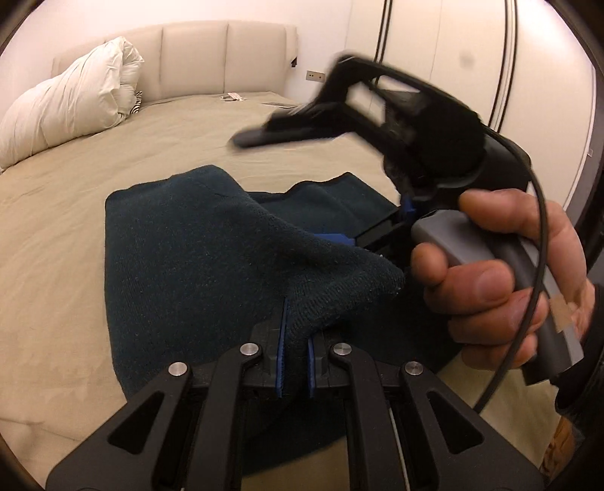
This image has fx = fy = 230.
Input: I'm trying to tell which is farther from the camera, the surface at column 492, row 268 or the surface at column 372, row 138.
Output: the surface at column 372, row 138
Input: I'm trying to tell which is farther from the camera, the surface at column 375, row 49 or the surface at column 354, row 425.
Output: the surface at column 375, row 49
Input: I'm trying to tell which is farther from the camera, the surface at column 149, row 373 or the surface at column 206, row 148.
Output: the surface at column 206, row 148
